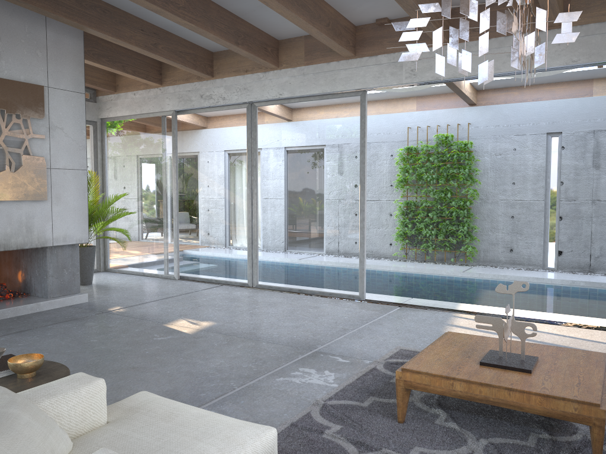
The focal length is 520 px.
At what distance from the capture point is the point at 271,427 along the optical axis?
8.36 feet

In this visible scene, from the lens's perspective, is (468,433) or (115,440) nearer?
(115,440)

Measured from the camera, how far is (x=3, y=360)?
9.76 ft

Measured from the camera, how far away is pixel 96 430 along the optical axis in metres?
2.47

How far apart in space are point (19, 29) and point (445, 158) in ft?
24.1

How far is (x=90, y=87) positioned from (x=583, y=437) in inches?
354

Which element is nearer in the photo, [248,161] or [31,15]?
[31,15]

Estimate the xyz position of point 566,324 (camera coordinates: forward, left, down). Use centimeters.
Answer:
(560, -281, 104)

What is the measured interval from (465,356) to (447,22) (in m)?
4.07

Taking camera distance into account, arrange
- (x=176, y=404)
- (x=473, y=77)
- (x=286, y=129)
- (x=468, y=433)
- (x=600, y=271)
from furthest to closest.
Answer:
(x=600, y=271), (x=286, y=129), (x=473, y=77), (x=468, y=433), (x=176, y=404)

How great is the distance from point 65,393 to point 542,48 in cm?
268

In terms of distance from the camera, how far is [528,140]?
31.4ft

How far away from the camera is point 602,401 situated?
2.72m

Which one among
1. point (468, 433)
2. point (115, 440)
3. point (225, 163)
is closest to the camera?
point (115, 440)

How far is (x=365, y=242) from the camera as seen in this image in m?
6.88

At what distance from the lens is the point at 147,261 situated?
8.93m

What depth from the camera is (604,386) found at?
293 cm

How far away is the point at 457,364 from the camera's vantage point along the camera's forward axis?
326 centimetres

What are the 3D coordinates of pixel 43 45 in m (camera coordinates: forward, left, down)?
(6.20, 3.07, -2.15)

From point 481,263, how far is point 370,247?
235 centimetres

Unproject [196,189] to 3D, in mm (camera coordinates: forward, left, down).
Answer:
(8369, 1703, -599)

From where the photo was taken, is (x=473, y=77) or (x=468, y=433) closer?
(x=468, y=433)

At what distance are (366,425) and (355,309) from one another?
3.23m
